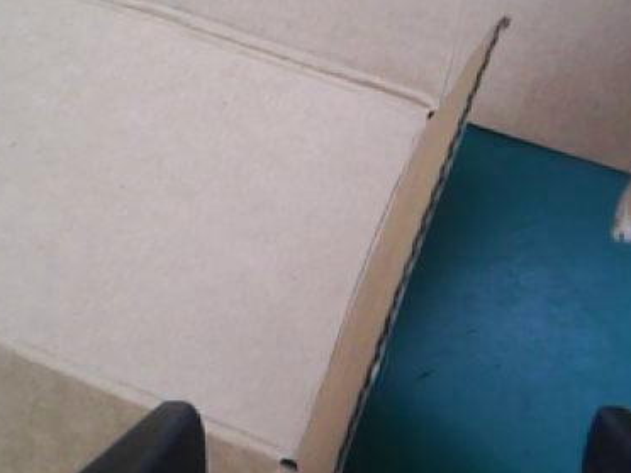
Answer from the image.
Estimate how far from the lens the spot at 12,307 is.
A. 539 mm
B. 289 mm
B.
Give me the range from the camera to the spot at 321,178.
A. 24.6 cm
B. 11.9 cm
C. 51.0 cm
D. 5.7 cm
A.
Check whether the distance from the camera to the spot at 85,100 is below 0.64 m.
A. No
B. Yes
B.
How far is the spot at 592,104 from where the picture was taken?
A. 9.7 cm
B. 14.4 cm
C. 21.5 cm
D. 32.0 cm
C.
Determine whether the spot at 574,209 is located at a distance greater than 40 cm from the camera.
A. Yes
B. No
B.
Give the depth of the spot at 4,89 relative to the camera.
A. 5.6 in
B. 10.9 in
B.
